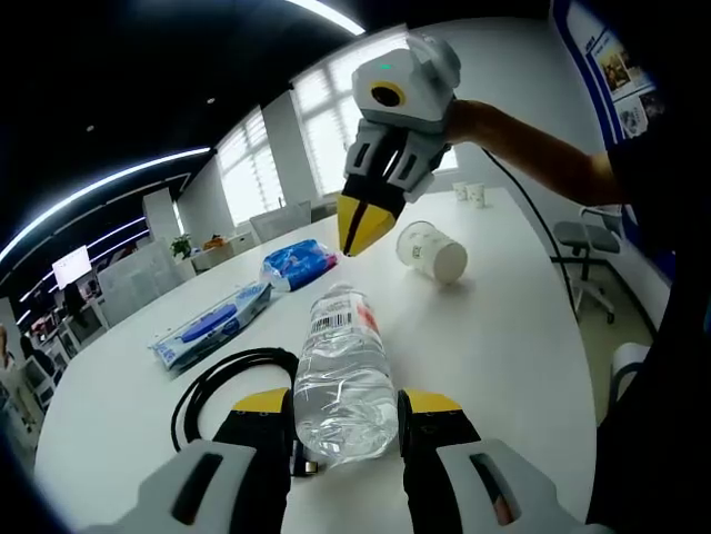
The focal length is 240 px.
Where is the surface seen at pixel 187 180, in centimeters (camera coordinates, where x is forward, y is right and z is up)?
(436.2, -408.8, 253.8)

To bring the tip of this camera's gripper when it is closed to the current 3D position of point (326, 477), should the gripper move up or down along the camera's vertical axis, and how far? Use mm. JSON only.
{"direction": "down", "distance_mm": 59}

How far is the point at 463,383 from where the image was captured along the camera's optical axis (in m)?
0.137

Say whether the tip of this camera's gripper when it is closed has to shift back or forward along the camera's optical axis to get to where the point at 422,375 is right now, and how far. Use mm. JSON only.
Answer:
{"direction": "forward", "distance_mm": 33}

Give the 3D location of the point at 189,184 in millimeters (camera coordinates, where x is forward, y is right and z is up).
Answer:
(4590, -4186, 2549)

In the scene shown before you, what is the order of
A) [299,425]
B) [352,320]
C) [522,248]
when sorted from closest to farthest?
[299,425] < [352,320] < [522,248]

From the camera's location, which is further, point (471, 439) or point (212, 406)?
point (212, 406)

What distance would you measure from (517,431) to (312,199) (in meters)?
2.999

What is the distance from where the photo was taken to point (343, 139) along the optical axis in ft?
7.469

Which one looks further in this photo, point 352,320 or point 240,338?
point 240,338

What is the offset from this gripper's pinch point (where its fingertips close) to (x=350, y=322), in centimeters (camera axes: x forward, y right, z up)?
(2.0, 0.2, 2.6)

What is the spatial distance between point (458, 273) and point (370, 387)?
206 millimetres

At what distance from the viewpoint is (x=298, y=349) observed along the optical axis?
0.227 meters

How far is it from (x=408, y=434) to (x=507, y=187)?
225.7 cm

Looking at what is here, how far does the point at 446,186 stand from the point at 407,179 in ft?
7.064

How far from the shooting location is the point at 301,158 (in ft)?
8.617

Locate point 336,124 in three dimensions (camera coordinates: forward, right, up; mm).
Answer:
(2225, -178, 1806)

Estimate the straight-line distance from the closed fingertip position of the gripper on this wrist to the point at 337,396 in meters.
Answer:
0.031

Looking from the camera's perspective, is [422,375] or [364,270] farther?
[364,270]

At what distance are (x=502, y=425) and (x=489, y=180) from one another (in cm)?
221.6

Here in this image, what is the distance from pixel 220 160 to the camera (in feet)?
12.153

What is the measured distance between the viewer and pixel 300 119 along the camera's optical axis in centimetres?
240.2

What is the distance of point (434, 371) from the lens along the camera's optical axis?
6.20 inches

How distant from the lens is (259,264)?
0.676m

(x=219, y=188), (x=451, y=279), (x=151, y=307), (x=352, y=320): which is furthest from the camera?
(x=219, y=188)

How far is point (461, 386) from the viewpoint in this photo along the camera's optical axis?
0.136 meters

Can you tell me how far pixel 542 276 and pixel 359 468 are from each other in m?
0.281
